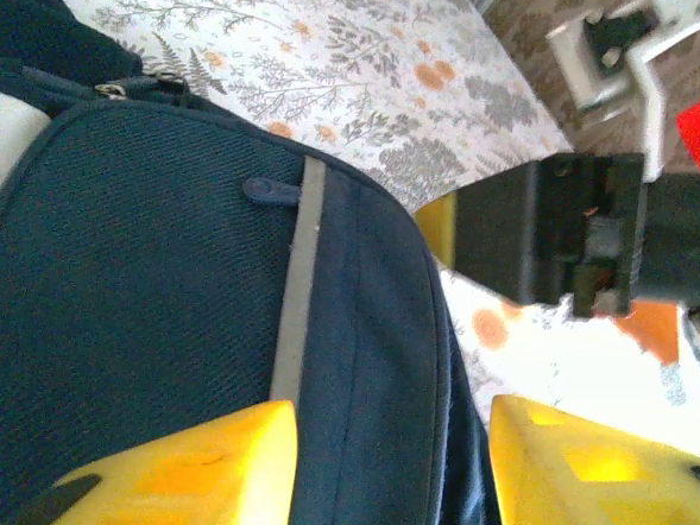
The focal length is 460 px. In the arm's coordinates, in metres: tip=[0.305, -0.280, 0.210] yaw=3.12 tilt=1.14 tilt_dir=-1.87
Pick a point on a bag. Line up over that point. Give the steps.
Bag: at (183, 245)
Where the gripper would land: (196, 512)
Error right in the picture: about -0.045 m
Error up in the picture: about 0.077 m
Picture right, in the arm's axes = (cos(yaw), sin(yaw)) = (cos(3.12), sin(3.12)) = (-1.000, 0.022)
Picture up, in the arm's axes = (-sin(yaw), cos(yaw)) = (-0.022, -1.000)
Move = error right * picture right + error up * picture up = -0.045 * (-1.000, 0.022) + 0.077 * (-0.022, -1.000) = (0.043, -0.078) m
Target = tip + move = (0.305, -0.280) + (0.043, -0.078) = (0.348, -0.358) m
Length of the move = sqrt(0.043^2 + (-0.078)^2) = 0.089 m
Lined up already (within 0.02 m)? 0.089 >= 0.02, so no
